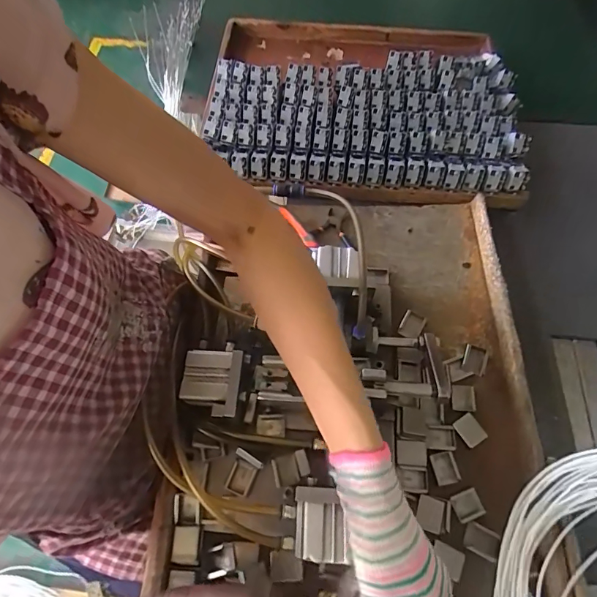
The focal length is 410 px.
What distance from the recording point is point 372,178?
0.596 metres

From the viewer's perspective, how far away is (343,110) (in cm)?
62.5

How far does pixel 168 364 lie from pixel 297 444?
16.1 centimetres

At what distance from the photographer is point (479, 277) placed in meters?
0.550

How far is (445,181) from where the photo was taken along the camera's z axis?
1.953 ft

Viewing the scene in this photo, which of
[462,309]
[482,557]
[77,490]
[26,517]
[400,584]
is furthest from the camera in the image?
[462,309]

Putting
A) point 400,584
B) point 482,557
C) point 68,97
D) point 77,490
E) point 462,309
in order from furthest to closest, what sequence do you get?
point 462,309
point 482,557
point 77,490
point 400,584
point 68,97

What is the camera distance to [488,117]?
2.084 feet

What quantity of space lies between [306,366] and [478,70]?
2.242 feet

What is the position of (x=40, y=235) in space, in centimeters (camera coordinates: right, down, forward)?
(-14.9, -3.7, 23.6)

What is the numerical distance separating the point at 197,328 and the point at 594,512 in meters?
0.459

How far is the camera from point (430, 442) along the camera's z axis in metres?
0.460

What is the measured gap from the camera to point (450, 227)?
1.992 feet

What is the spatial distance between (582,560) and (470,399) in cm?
17.5

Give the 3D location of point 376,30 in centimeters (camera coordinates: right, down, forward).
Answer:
(15.4, -53.0, 80.8)

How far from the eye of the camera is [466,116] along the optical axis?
64.2cm

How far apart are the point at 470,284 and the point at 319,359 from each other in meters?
0.334

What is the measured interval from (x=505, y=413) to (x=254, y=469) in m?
0.291

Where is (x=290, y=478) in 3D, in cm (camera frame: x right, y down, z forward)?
(-0.8, 19.1, 43.4)

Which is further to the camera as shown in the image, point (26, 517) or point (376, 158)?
point (376, 158)

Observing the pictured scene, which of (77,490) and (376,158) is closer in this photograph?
(77,490)

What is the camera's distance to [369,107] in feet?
2.112

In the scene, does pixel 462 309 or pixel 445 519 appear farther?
pixel 462 309
